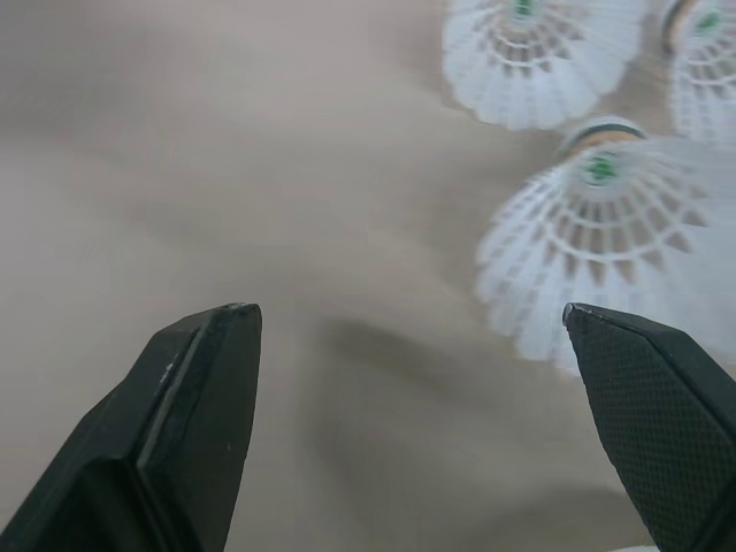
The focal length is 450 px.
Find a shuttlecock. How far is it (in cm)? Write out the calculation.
Pixel: (530, 63)
Endpoints: (443, 64), (626, 64)
Apparent span = 626 - 443 = 183 px
True span: about 7.2 cm
Distance from the camera = focal length * true span / apparent span = 450 * 7.2 / 183 = 17.7 cm
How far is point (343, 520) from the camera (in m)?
0.087
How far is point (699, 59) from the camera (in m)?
0.152
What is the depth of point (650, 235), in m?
0.129
